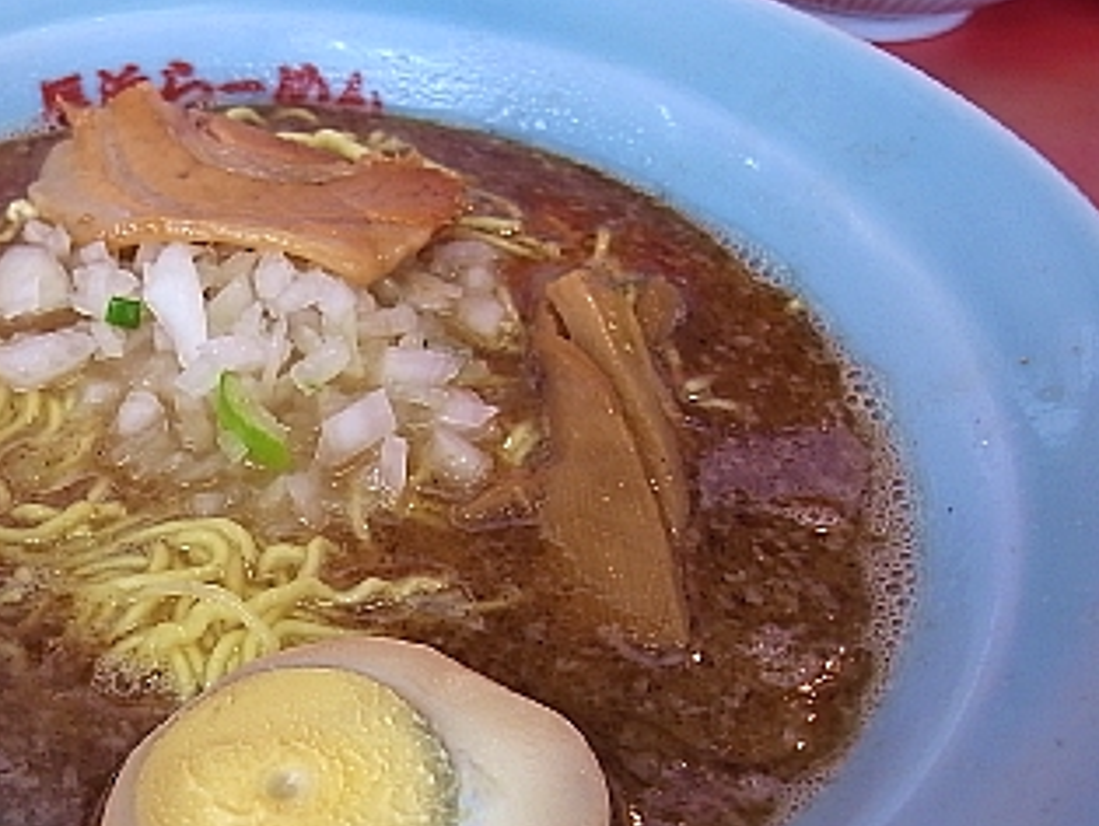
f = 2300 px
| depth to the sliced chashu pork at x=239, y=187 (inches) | 13 |
